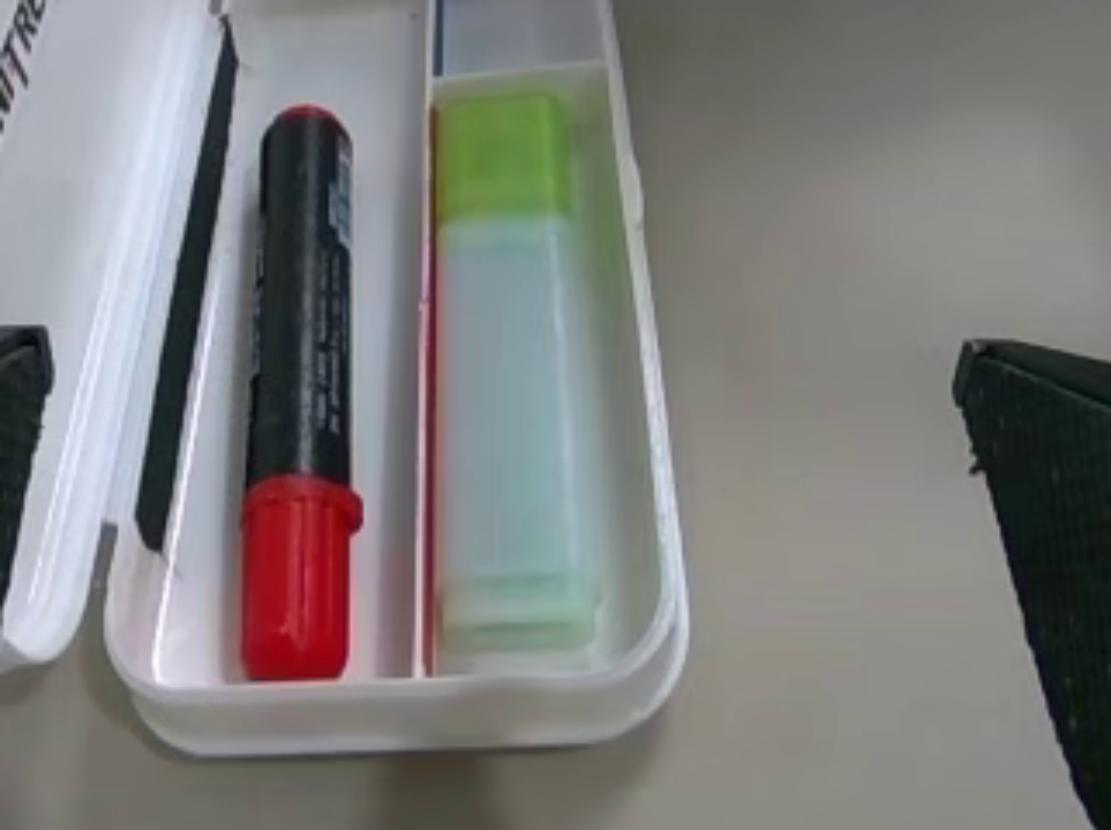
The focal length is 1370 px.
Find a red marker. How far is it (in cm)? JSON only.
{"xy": [299, 499], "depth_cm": 21.3}
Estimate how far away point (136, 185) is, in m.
0.254
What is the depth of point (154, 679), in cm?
21.0
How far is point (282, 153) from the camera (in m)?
0.263
